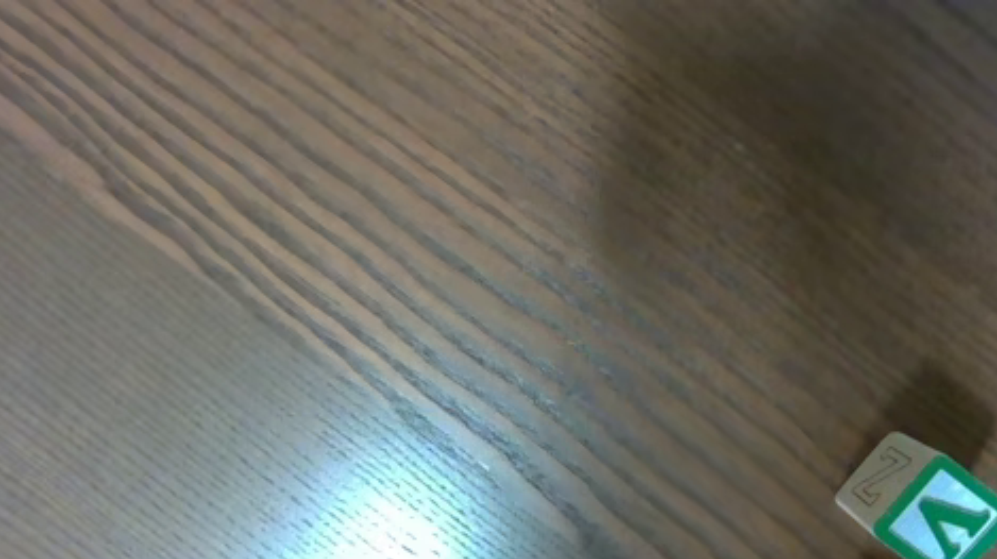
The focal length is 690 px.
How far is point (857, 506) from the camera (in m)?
0.212
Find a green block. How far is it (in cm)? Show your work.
Location: (944, 521)
Endpoints: (906, 490), (982, 554)
Apparent span = √((982 - 906)² + (554 - 490)²) = 99 px
Actual span ≈ 2.9 cm
Distance from the camera = focal length · actual span / apparent span = 690 · 2.9 / 99 = 20.2 cm
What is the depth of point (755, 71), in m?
0.211
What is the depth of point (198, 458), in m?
0.244
